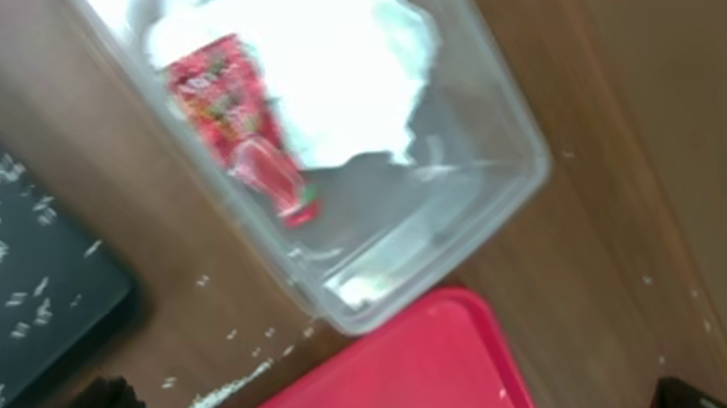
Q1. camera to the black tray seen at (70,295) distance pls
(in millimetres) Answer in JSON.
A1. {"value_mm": 357}

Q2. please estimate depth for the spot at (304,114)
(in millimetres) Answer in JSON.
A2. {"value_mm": 383}

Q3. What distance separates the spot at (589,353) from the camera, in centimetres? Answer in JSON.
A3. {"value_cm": 51.6}

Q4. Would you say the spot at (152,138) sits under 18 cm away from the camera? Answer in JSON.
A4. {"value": false}

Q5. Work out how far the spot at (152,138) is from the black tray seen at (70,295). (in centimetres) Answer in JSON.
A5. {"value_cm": 11.6}

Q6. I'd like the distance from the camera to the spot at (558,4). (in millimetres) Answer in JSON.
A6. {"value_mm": 483}

